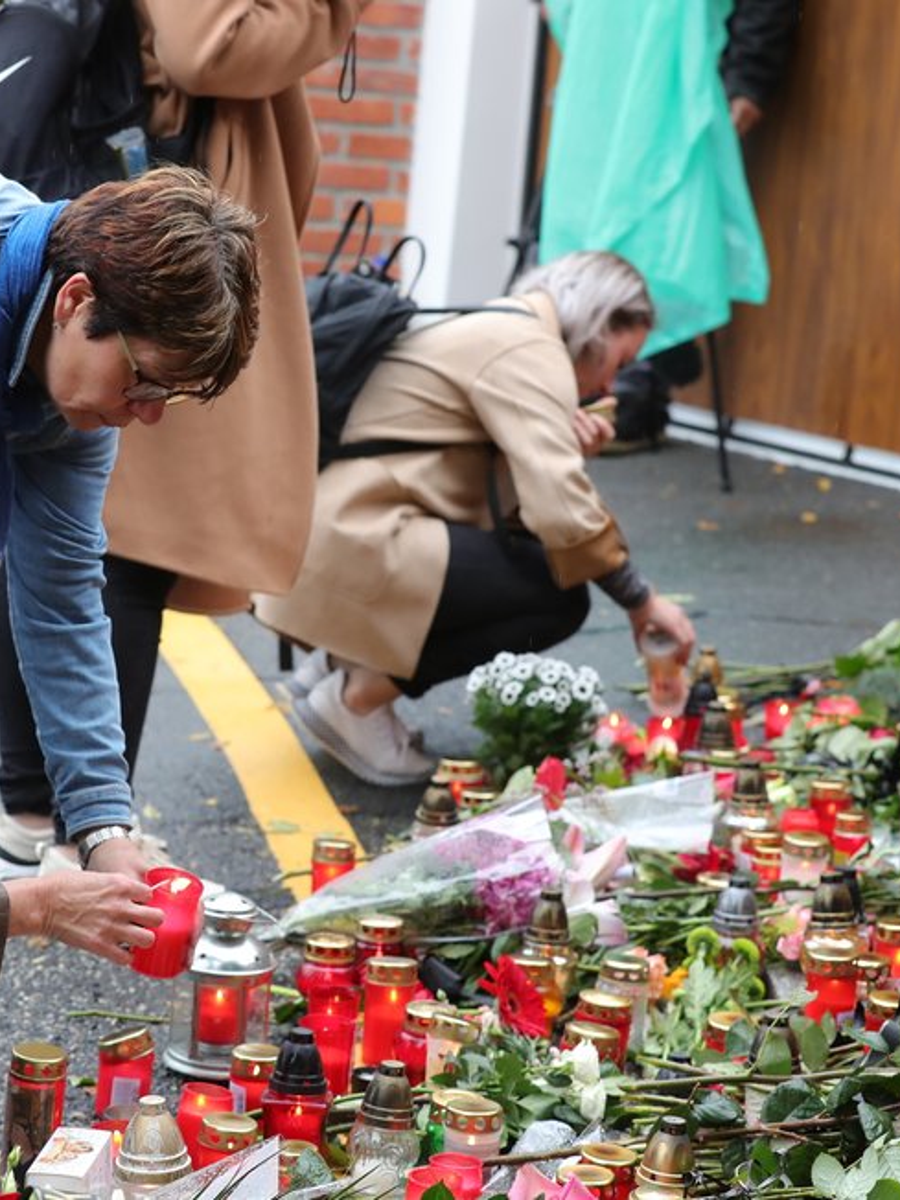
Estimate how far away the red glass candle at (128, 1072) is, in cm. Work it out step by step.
Endpoints: (128, 1028), (123, 1117)
True size ~ 12.0 cm
Size in pixels = sqrt((128 - 123)**2 + (1117 - 1028)**2) = 89 px
Focal length ~ 2150 px
Distance from the camera = focal length * true size / size in pixels = 2150 * 12.0 / 89 = 289.9 cm
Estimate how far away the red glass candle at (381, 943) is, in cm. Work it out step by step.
Endpoints: (363, 918), (363, 973)
True size ~ 8.3 cm
Size in pixels = 973 - 918 = 55 px
Distance from the camera = focal length * true size / size in pixels = 2150 * 8.3 / 55 = 324.5 cm
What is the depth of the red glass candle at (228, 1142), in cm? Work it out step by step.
Endpoints: (197, 1150), (257, 1123)
True size ~ 7.7 cm
Size in pixels = sqrt((257 - 197)**2 + (1150 - 1123)**2) = 66 px
Distance from the camera = focal length * true size / size in pixels = 2150 * 7.7 / 66 = 250.8 cm
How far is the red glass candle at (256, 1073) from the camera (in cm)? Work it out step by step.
Endpoints: (256, 1043), (248, 1112)
True size ~ 9.0 cm
Size in pixels = sqrt((256 - 248)**2 + (1112 - 1043)**2) = 69 px
Distance from the camera = focal length * true size / size in pixels = 2150 * 9.0 / 69 = 280.4 cm
